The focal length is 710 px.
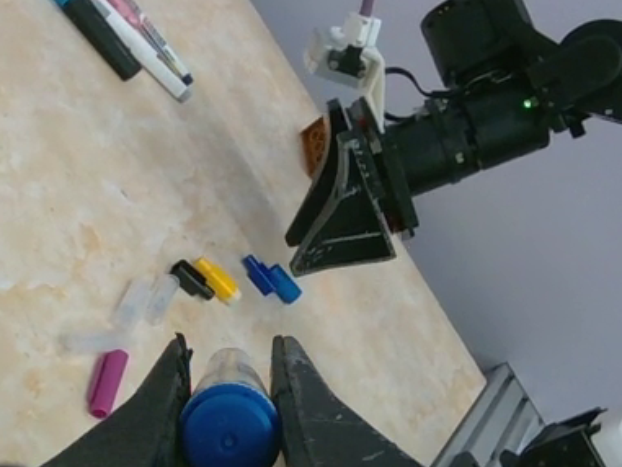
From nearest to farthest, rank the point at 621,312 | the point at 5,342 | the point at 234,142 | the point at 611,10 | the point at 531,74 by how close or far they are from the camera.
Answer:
the point at 5,342 < the point at 531,74 < the point at 234,142 < the point at 611,10 < the point at 621,312

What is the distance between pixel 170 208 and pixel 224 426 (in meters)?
0.426

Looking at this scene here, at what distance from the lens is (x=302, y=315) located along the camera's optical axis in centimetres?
57.7

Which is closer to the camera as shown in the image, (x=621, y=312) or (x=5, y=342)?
(x=5, y=342)

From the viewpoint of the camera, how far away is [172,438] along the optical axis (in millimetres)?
95

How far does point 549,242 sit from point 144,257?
500 millimetres

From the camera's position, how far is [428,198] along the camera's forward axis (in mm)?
852

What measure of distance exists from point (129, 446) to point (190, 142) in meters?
0.511

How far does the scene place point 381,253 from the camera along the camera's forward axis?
0.534m

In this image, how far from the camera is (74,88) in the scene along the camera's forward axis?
1.636 feet

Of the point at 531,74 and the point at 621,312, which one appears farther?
the point at 621,312

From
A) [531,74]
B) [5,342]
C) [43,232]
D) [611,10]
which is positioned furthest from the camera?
[611,10]

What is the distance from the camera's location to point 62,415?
1.167ft

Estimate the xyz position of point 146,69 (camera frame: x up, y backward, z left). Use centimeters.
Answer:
(13.7, -58.5, 13.9)

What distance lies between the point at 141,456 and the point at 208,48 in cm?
64.6

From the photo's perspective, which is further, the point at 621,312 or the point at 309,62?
the point at 621,312

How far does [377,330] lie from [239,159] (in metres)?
0.203

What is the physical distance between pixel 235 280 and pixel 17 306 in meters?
0.193

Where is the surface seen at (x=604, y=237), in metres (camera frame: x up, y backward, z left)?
(-0.005, -0.778, -0.307)

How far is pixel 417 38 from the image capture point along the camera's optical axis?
820mm

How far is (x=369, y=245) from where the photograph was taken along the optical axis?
20.90 inches

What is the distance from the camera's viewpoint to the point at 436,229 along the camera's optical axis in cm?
85.4

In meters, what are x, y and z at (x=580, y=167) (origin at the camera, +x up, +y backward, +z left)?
(0.069, -0.776, -0.280)
